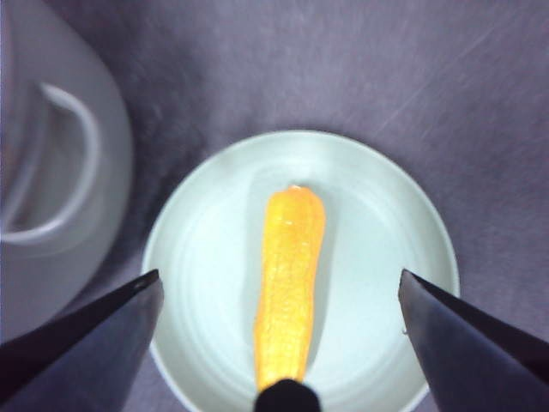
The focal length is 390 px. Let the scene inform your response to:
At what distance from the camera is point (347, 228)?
0.883 feet

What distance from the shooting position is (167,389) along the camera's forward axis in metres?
0.263

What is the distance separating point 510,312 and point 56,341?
269 millimetres

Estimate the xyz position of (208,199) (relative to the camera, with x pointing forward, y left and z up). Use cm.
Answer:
(27.0, 5.1, 0.4)

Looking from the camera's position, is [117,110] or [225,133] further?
[225,133]

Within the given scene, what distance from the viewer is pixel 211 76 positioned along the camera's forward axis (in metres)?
0.303

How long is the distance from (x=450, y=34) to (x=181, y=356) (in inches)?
11.93

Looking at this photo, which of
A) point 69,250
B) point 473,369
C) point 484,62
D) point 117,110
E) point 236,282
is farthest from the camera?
point 484,62

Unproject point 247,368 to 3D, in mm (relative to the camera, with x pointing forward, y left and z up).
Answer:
(257, 22, -109)

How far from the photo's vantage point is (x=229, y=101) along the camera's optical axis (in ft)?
0.978

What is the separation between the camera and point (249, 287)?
0.875 ft

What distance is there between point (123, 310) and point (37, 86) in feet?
0.406

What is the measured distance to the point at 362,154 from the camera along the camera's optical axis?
258 mm

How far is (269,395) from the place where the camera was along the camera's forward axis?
7.9 cm

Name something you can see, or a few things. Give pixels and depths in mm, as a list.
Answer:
- corn (289, 283): 232 mm
- plate (385, 224): 265 mm

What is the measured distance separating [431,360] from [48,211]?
0.171 meters

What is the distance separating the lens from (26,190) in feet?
0.559

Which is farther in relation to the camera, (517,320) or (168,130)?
(168,130)
